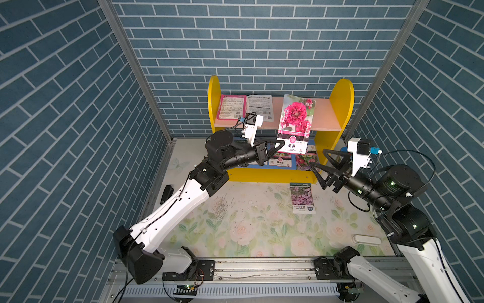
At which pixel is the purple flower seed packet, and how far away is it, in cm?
(302, 202), 94.1 cm
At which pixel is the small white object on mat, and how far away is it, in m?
(362, 239), 0.801 m
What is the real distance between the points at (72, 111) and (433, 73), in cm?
123.6
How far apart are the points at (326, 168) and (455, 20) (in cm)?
69.7
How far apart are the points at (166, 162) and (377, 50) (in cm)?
124.5
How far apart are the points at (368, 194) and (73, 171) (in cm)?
86.0
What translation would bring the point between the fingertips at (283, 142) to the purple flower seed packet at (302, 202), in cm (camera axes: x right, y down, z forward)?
16.2, 27.8, 36.7
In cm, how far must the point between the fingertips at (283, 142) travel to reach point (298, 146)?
5.9
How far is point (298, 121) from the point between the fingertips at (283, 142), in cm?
8.1
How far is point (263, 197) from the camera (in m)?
0.973
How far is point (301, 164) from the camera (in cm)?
92.3
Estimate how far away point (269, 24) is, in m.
0.772
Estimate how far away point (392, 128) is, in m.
0.876
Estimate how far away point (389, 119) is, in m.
0.894
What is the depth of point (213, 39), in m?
0.816
